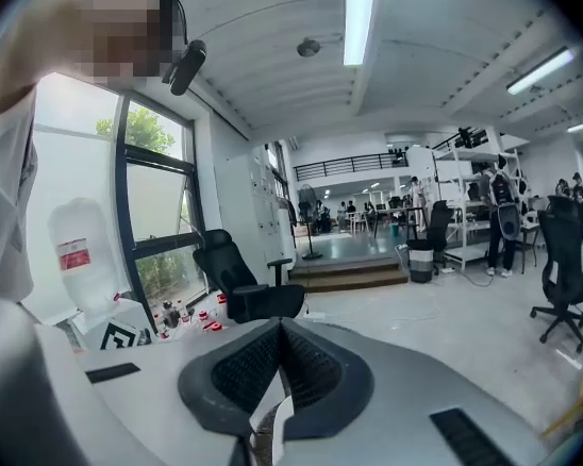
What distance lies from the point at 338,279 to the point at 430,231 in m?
1.704

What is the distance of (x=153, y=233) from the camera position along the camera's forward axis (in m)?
1.179

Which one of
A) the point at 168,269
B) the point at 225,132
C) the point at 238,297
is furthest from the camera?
the point at 225,132

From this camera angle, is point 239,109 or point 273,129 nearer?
point 239,109

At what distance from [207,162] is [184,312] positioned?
156.6 centimetres

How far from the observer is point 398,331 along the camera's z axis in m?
1.140

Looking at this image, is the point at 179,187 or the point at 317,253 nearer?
the point at 179,187

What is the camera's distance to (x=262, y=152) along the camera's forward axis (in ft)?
11.127

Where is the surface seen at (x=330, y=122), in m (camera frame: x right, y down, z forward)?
(0.661, -1.840, 2.351)

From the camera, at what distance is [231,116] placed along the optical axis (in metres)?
1.904

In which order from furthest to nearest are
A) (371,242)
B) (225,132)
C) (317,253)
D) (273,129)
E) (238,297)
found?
(371,242) → (317,253) → (273,129) → (225,132) → (238,297)

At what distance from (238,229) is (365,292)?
1.786 m

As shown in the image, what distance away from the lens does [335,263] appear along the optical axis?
2714mm

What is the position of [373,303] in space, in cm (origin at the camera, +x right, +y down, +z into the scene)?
(96.7, 81.7, 166.1)

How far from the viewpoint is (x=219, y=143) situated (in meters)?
1.743

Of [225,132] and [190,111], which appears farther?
[225,132]

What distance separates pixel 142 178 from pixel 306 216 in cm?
259.5

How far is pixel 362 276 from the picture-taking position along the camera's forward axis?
223.9cm

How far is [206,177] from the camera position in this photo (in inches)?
64.21

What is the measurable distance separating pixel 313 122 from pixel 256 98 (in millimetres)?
1018

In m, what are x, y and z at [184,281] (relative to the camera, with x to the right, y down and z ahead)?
(-1.148, 0.519, 1.469)

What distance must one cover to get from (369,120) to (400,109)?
67.9 cm

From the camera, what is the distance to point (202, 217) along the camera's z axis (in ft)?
5.623
